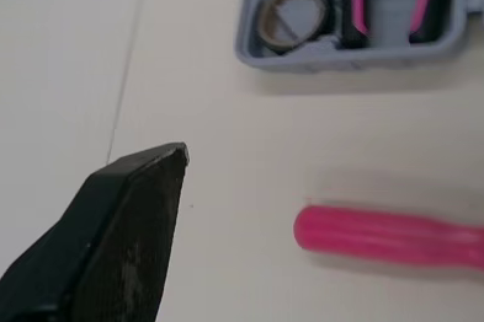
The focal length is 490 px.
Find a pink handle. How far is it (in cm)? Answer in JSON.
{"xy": [400, 239], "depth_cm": 19.3}
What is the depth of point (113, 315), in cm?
6.5
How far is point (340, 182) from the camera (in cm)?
22.8
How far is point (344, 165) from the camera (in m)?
0.23
